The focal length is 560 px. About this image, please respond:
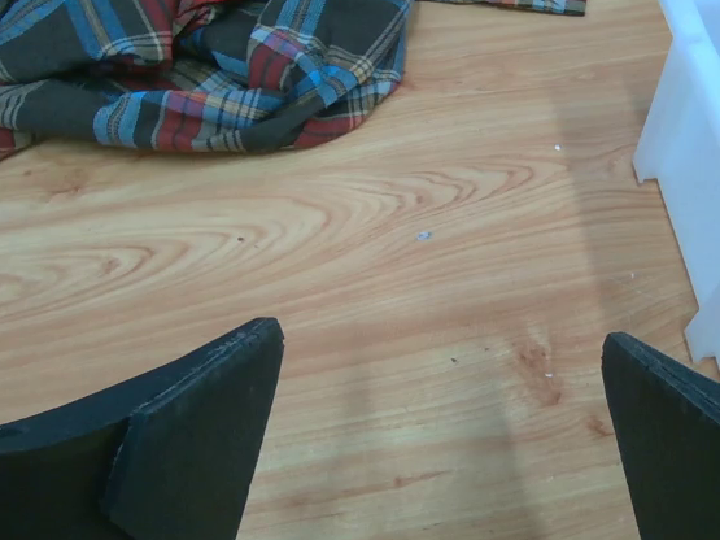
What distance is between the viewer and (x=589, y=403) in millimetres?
203

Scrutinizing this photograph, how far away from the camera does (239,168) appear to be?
0.299 m

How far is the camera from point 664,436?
0.100 metres

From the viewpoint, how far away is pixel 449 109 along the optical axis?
0.964 feet

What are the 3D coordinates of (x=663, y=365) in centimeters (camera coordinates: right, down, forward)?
(6.2, 2.0, 10.7)

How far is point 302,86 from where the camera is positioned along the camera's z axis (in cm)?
29.5

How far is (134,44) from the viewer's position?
0.295m

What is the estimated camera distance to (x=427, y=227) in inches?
10.16

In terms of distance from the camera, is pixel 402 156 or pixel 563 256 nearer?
pixel 563 256

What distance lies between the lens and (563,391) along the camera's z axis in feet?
0.680

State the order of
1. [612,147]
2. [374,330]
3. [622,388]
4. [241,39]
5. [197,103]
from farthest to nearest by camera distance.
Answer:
[241,39] → [197,103] → [612,147] → [374,330] → [622,388]

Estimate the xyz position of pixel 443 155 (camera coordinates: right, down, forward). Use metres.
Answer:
(0.042, -0.058, 0.279)

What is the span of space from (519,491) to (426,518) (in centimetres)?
3.4

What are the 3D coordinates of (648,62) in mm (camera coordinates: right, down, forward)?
(157, -114, 286)

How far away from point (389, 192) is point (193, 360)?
17.1 centimetres

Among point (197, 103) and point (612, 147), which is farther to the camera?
point (197, 103)

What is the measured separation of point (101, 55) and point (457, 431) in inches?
9.83

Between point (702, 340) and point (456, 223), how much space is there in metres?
0.115

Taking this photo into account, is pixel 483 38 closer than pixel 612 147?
No

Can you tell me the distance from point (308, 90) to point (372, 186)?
6.3cm

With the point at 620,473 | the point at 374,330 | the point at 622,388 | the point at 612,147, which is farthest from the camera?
the point at 612,147

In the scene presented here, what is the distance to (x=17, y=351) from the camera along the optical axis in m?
0.266
